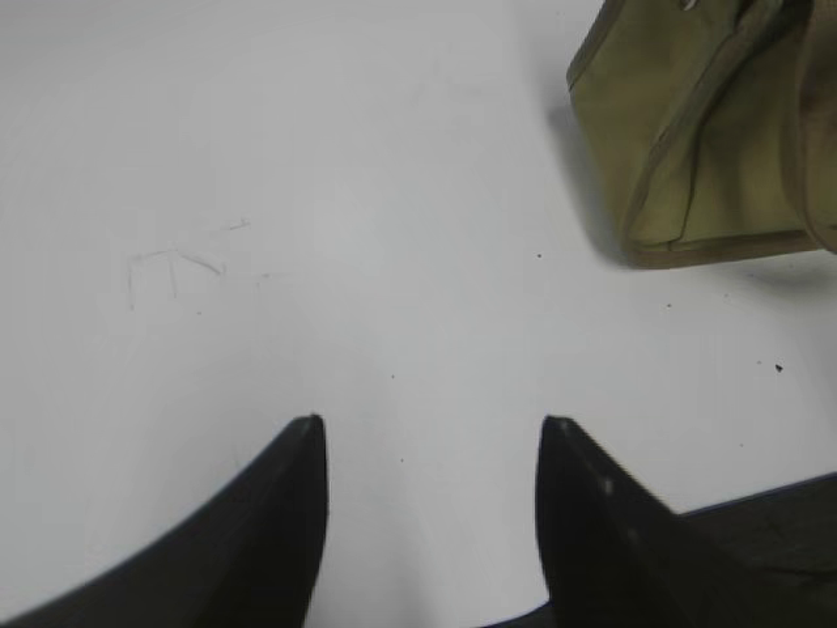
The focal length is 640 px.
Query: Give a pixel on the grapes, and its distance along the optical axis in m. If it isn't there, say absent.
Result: absent
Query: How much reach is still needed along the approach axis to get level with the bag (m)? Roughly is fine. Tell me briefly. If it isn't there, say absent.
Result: The approach-axis offset between the TCP and the bag is 0.22 m.
